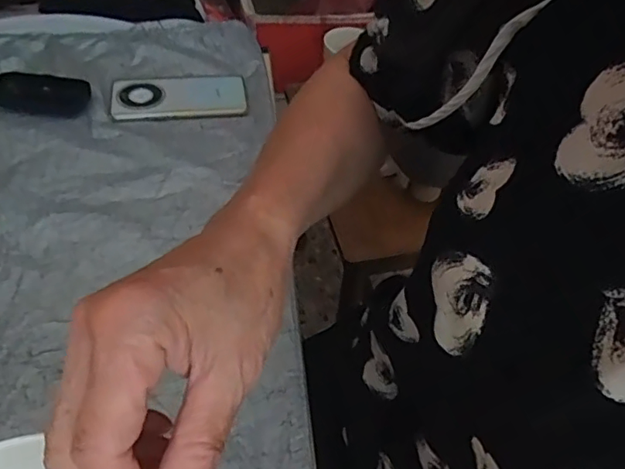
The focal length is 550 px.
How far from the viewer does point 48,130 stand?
0.625m

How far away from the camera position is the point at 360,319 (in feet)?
1.654

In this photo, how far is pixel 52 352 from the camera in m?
0.448

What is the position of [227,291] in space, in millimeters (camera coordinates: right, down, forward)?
(-34, 23, 219)

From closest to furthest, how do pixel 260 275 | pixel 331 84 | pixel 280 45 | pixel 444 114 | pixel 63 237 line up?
pixel 260 275 → pixel 444 114 → pixel 331 84 → pixel 63 237 → pixel 280 45

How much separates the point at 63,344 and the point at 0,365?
0.156 ft

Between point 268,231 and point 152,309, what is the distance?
0.073 m

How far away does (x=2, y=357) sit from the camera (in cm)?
44.4

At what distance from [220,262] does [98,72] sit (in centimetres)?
56.8

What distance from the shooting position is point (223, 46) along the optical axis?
30.14 inches

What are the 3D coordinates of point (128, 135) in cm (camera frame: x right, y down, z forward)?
(-21.1, -11.4, 63.0)

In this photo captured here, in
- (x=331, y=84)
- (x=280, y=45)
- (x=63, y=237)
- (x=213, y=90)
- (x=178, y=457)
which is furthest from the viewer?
(x=280, y=45)

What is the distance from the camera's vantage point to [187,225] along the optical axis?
549 mm

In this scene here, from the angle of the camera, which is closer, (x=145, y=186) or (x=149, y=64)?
(x=145, y=186)

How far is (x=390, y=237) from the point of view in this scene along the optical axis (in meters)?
0.789

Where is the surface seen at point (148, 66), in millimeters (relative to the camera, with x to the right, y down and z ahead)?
(-215, -219, 720)

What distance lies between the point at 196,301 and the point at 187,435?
0.050 meters

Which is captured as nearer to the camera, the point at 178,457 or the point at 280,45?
the point at 178,457

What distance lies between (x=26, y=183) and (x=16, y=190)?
14 millimetres

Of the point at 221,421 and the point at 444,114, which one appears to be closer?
the point at 221,421

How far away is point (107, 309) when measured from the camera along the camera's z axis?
0.192m

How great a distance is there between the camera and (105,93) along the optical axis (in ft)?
2.189

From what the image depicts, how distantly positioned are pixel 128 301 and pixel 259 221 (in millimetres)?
79
